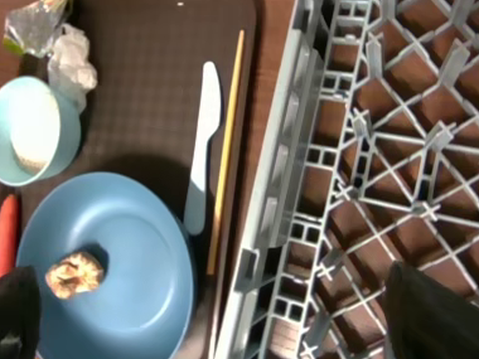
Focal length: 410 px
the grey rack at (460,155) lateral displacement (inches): right 7.5
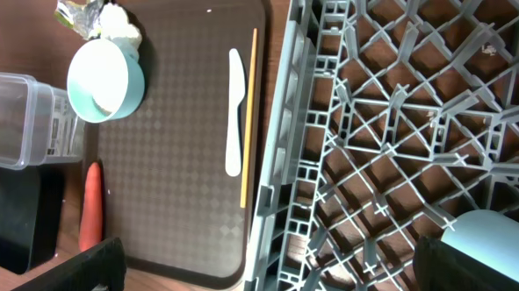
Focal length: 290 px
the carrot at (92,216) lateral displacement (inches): left 11.1
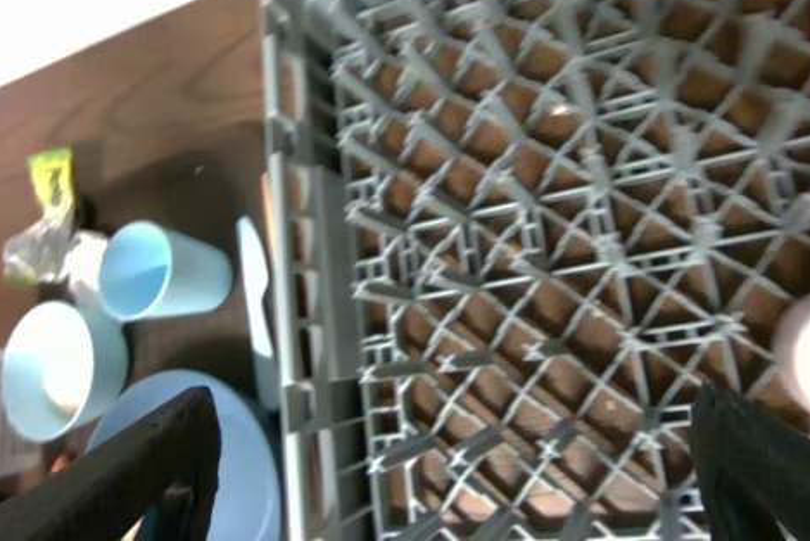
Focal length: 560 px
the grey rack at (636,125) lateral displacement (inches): right 4.8
